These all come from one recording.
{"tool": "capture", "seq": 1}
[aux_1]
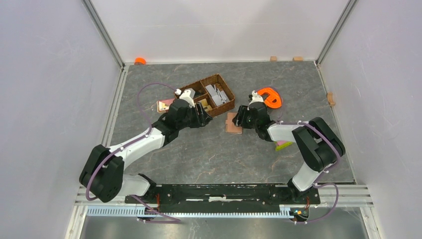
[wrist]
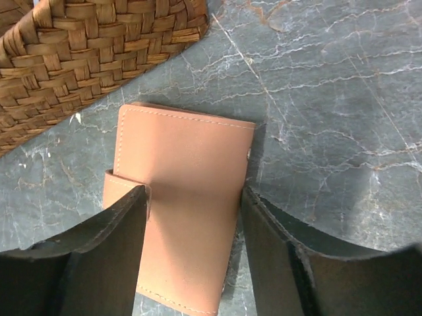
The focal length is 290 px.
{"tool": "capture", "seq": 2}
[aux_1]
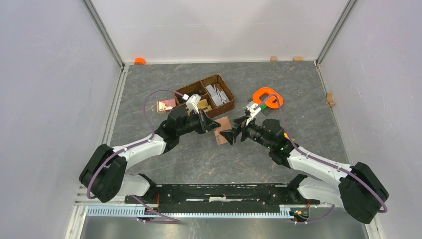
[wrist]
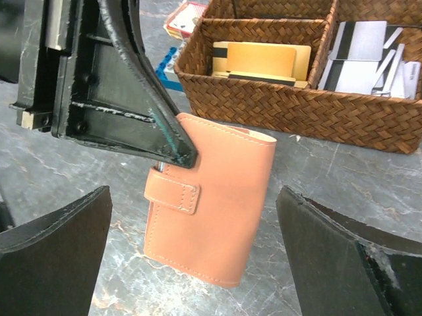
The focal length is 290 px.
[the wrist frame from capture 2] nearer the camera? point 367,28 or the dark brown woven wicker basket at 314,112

the dark brown woven wicker basket at 314,112

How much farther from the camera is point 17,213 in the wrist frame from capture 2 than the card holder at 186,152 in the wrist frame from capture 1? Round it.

23 cm

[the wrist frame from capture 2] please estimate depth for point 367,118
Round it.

27 cm

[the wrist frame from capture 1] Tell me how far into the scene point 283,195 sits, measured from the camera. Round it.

15 cm

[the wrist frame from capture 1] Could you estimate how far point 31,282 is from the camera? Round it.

5 cm

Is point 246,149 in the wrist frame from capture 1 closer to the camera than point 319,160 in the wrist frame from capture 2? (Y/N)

Y

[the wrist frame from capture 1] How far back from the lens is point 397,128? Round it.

13 cm

